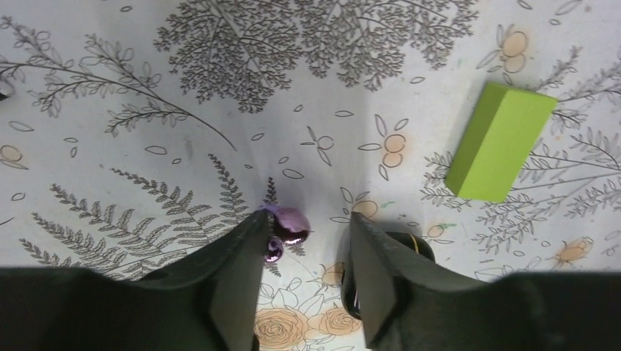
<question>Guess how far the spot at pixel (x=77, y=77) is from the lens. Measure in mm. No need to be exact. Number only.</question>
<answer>118</answer>
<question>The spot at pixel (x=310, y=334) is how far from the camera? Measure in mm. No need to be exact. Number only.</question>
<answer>198</answer>
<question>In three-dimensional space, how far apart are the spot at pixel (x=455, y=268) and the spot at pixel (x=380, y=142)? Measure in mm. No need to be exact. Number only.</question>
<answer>95</answer>
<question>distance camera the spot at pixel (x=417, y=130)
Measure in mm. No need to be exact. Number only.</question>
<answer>140</answer>
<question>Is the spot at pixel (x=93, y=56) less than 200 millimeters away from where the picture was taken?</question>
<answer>Yes.</answer>
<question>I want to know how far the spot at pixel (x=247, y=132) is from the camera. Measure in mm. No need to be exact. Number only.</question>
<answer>134</answer>
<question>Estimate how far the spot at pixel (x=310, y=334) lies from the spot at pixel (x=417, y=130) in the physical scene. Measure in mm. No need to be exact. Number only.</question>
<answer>142</answer>
